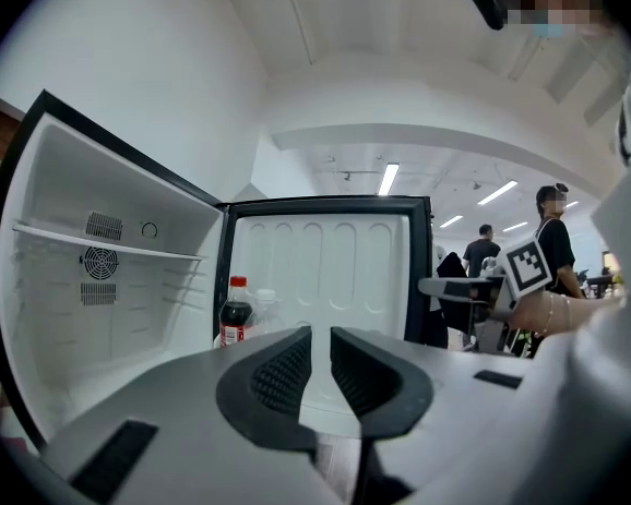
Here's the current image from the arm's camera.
front-most of the spot at column 305, row 245, the spot at column 226, row 201	the spot at column 305, row 245
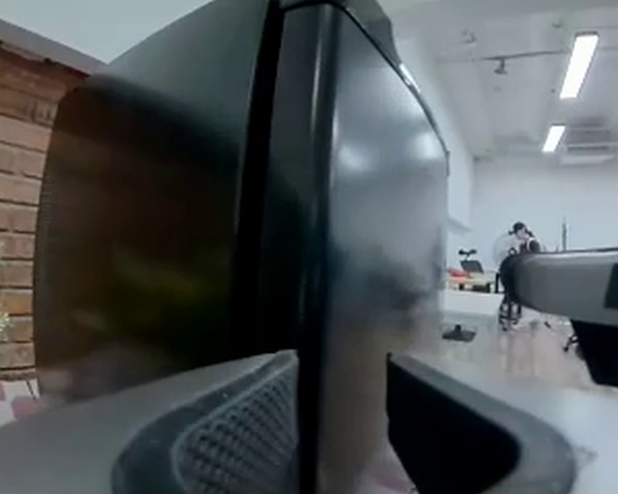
front-most of the fridge near column 309, row 187, the spot at column 110, row 379	the fridge near column 309, row 187
